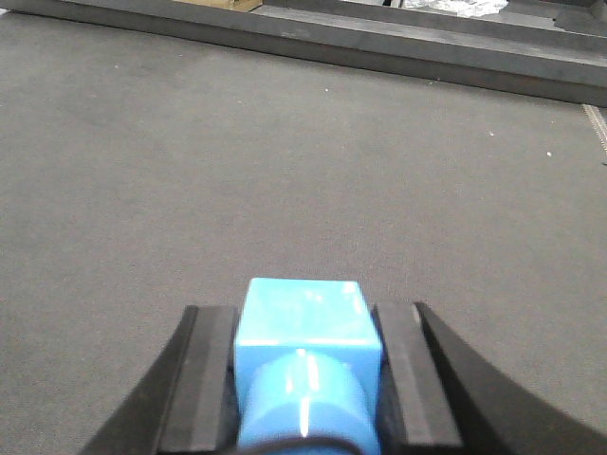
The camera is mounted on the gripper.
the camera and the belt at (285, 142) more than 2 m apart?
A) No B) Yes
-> A) No
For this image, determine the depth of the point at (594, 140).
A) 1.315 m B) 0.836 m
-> B) 0.836 m
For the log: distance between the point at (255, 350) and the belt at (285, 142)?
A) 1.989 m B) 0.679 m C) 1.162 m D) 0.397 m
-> B) 0.679 m
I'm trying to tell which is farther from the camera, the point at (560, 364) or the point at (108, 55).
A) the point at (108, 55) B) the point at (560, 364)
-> A) the point at (108, 55)
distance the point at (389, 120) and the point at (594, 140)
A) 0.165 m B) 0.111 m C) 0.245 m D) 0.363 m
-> D) 0.363 m
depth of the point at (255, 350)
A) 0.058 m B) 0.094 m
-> B) 0.094 m
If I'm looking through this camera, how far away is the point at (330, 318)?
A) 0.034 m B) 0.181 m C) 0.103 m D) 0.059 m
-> C) 0.103 m
